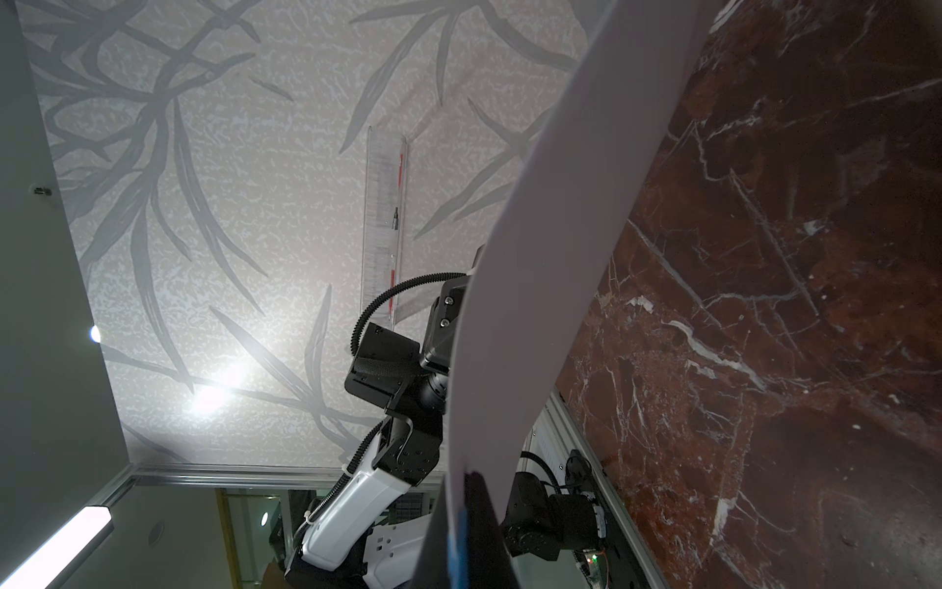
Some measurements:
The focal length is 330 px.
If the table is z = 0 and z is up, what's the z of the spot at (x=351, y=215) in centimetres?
42.5 centimetres
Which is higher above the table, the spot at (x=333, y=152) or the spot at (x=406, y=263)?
The spot at (x=333, y=152)
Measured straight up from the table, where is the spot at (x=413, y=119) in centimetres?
31.3 centimetres
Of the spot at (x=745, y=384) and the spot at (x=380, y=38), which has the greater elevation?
The spot at (x=380, y=38)
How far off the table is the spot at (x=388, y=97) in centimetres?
36.0 centimetres
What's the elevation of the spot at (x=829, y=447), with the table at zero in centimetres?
0.0 centimetres
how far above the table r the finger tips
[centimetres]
25.5 centimetres
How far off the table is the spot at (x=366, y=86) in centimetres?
39.8 centimetres
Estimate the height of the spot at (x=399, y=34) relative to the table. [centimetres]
34.4 centimetres
